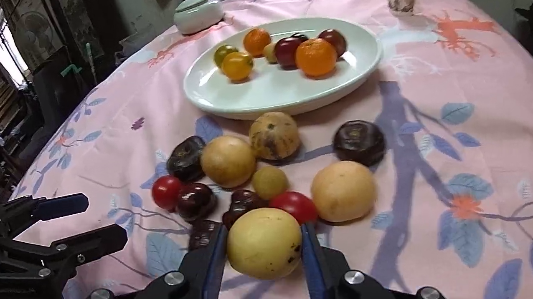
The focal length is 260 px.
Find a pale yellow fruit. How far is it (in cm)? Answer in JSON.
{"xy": [265, 243], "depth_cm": 10.9}
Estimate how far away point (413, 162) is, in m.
0.183
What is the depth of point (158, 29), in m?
1.412
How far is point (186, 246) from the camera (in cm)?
18.4
